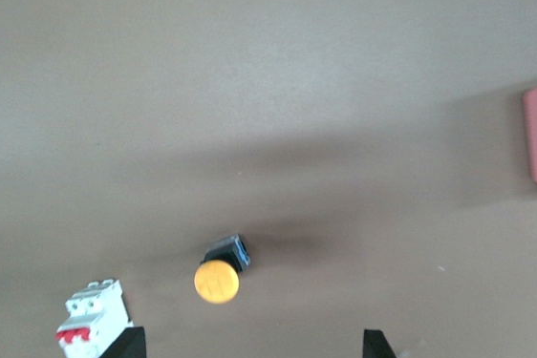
I'm curious how wide the yellow button is.
=> About 0.038m
Can you tell how far the yellow button is from the camera?
=> About 0.318m
